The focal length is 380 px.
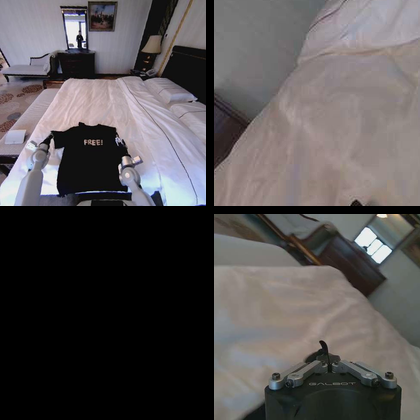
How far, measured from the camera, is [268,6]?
3480 mm

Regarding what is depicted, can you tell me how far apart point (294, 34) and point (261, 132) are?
2.457 meters

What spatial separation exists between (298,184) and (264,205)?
90 millimetres

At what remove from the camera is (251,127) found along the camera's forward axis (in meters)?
1.427

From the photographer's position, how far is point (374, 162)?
1.483 feet

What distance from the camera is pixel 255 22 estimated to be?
11.359ft

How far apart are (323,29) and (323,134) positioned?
22.57 inches

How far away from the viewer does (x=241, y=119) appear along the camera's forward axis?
303.7cm

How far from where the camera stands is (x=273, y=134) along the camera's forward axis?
1.016 meters

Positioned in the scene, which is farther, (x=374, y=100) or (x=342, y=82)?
(x=342, y=82)

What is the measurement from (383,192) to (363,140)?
12.5 centimetres

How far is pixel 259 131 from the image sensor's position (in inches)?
49.10

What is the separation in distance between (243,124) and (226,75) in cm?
62.9

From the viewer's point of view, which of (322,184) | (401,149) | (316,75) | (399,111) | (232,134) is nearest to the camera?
(401,149)

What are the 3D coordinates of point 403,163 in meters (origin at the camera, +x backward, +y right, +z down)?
(-0.399, 0.088, 0.063)

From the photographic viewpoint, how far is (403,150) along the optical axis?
1.360ft

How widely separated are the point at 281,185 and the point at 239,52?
291.8 cm

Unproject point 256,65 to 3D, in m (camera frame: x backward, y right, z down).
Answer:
(-3.490, -0.560, -0.337)

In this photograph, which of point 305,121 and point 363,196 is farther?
point 305,121

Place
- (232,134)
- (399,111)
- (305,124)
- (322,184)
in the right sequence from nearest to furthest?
1. (399,111)
2. (322,184)
3. (305,124)
4. (232,134)

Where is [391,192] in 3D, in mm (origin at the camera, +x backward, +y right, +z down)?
(-388, 74, 91)

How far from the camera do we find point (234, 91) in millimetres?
3460
